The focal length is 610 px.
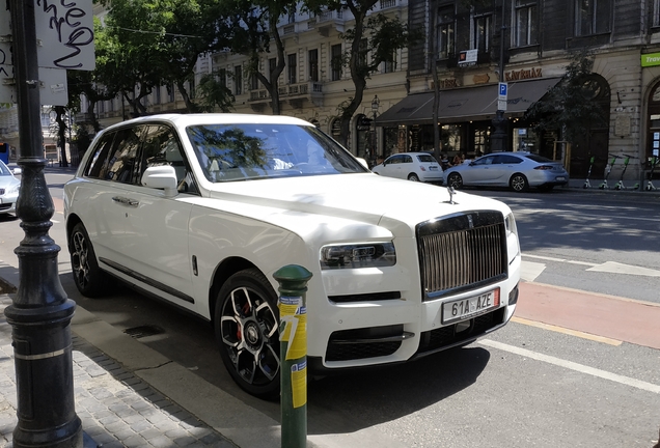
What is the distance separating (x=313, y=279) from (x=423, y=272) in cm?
68

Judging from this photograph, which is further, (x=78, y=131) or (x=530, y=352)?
(x=78, y=131)

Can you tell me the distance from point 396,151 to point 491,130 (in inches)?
250

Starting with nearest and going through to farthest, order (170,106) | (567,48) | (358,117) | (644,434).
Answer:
(644,434) → (567,48) → (358,117) → (170,106)

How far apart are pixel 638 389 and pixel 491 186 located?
19148 mm

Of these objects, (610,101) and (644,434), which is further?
(610,101)

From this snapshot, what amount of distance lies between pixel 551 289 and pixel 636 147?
21.9 metres

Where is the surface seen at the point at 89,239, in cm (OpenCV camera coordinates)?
(-252, 16, 645)

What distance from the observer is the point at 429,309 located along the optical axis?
366 cm

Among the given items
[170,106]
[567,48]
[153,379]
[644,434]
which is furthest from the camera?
[170,106]

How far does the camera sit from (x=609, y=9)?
2612 centimetres

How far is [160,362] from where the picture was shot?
456 centimetres

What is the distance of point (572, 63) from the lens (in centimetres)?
2522

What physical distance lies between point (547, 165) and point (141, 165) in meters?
18.1

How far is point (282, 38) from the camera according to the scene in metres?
41.6

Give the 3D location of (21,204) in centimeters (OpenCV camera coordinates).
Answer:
(-145, -9, 288)

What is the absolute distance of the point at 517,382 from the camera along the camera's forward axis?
432cm

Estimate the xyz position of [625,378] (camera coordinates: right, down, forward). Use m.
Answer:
(2.09, 1.09, 4.34)

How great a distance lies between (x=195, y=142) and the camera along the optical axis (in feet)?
16.4

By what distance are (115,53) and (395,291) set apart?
40.4 m

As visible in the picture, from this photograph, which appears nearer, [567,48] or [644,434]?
[644,434]

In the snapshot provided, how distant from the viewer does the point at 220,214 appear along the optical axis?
4230 mm

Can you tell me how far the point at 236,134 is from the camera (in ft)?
17.0
